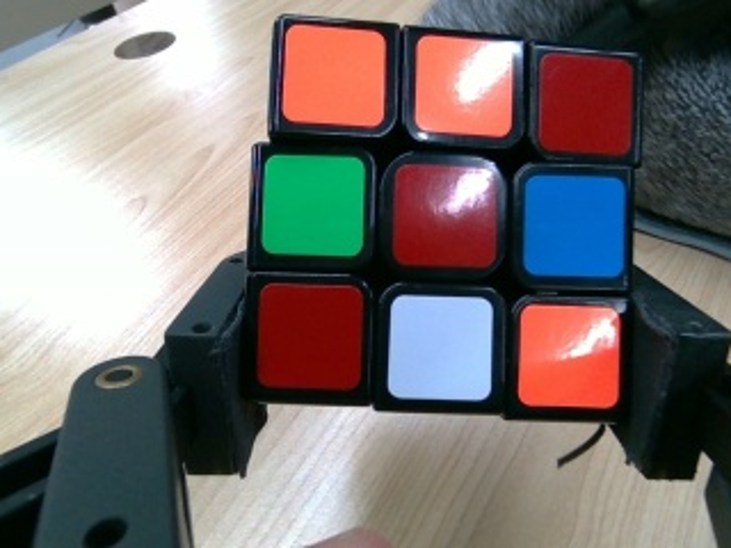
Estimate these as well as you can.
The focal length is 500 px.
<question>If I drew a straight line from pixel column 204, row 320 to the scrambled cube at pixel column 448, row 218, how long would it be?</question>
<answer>roughly 4.2 cm</answer>
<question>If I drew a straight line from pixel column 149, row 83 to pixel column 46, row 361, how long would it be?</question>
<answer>roughly 23.0 cm</answer>
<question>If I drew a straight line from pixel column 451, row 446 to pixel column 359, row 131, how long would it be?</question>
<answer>roughly 10.9 cm</answer>
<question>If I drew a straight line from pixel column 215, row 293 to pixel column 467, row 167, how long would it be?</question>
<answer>roughly 4.8 cm</answer>
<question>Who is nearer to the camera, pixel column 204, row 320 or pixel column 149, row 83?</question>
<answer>pixel column 204, row 320</answer>
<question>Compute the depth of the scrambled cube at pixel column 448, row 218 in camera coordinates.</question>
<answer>roughly 8.1 cm</answer>
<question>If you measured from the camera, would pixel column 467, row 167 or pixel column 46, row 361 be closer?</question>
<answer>pixel column 467, row 167</answer>
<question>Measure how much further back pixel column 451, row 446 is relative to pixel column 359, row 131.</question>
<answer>roughly 7.2 cm</answer>
